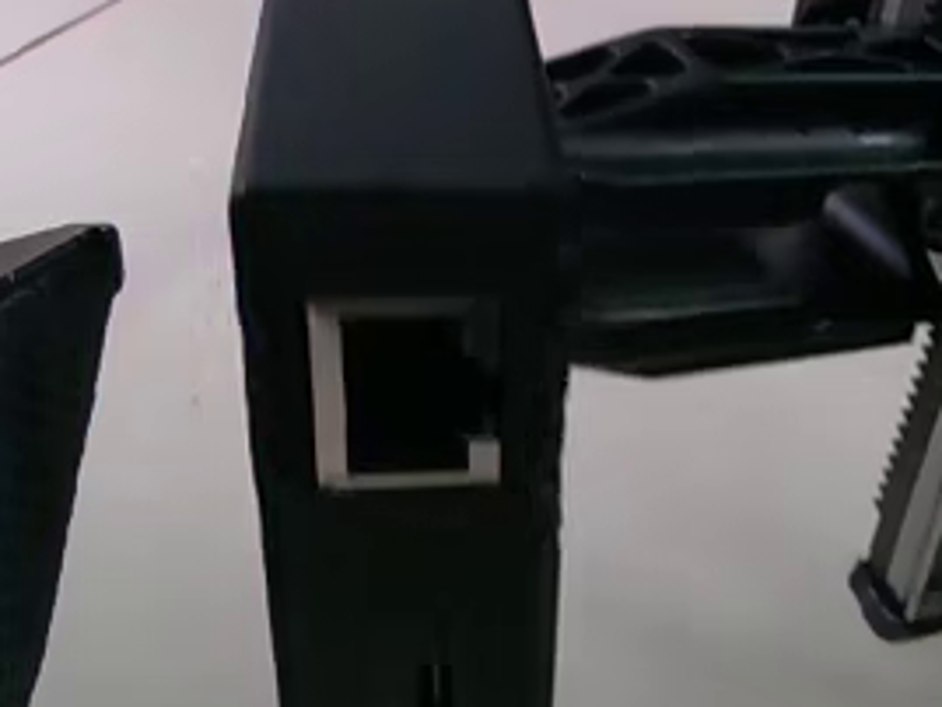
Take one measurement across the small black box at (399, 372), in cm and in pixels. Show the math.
Actual span: about 2.2 cm
Opposite edges: (246, 372), (565, 372)
Span in the image = 565 - 246 = 319 px
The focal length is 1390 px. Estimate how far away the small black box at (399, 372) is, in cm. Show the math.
Depth = focal length * actual span / span in the image = 1390 * 2.2 / 319 = 9.6 cm
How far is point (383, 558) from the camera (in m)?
0.102
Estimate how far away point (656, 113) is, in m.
0.131
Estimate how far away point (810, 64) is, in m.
0.139
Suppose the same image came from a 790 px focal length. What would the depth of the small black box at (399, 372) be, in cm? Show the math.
Depth = focal length * actual span / span in the image = 790 * 2.2 / 319 = 5.4 cm
